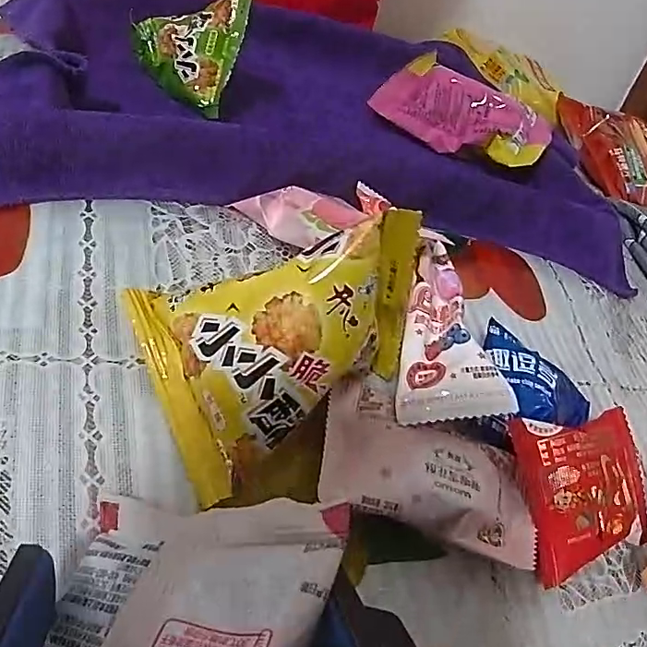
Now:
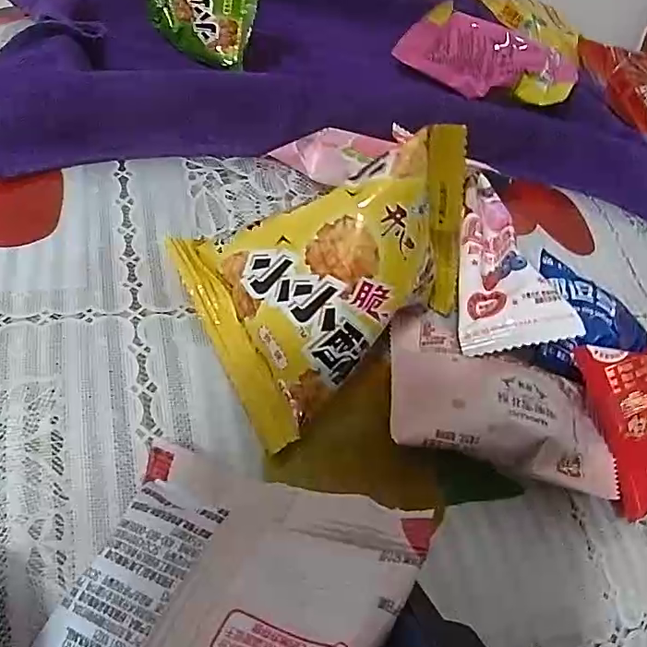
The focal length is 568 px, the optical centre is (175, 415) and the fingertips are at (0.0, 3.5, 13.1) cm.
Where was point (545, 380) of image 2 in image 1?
[476, 451]
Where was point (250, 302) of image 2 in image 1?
[196, 363]
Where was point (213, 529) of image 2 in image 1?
[152, 557]
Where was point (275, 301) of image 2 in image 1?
[220, 365]
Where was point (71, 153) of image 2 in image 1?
[41, 189]
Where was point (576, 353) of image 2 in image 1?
[511, 425]
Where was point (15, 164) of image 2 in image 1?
out of view
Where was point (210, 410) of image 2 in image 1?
[151, 461]
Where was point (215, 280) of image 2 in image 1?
[166, 335]
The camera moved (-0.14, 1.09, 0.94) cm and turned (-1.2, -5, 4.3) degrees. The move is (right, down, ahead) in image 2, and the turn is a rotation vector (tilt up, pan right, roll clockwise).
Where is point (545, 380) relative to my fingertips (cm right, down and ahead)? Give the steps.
Match in image 1: (476, 451)
Lens distortion: too large to triangulate
Estimated depth: about 14.3 cm
Right of the camera: about 11.0 cm
Down from the camera: about -1.0 cm
From the fingertips = (right, down, depth) - fingertips = (11.0, -1.0, 14.3) - (0.0, 3.5, 13.1) = (11.0, -4.5, 1.2) cm
Between the fingers? no
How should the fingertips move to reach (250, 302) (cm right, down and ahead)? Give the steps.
Match in image 1: (196, 363)
Lens distortion: small
With the camera's turn undone = (196, 363) rotated by (1.2, 5, -4.3) degrees = (242, 347)
Shift in y = 347 - 302 = 45 px
Pixels from centre = 347 - 415 = -68 px
Depth = (focal length * move down - pixels from centre * move ahead) / shift = (568 * 1.09 - (-68) * 0.94) / 45 = (619.12 - (-63.92)) / 45 = 683.04 / 45 = 15.2 cm
Right of the camera = (x - centre x) * depth / focal length = (250 - 175) * 15.2 / 568 = 2.0 cm
Down from the camera = (y - centre y) * depth / focal length = (302 - 415) * 15.2 / 568 = -3.0 cm
From the fingertips = (right, down, depth) - fingertips = (2.0, -3.0, 15.2) - (0.0, 3.5, 13.1) = (2.0, -6.5, 2.1) cm
Between the fingers? no
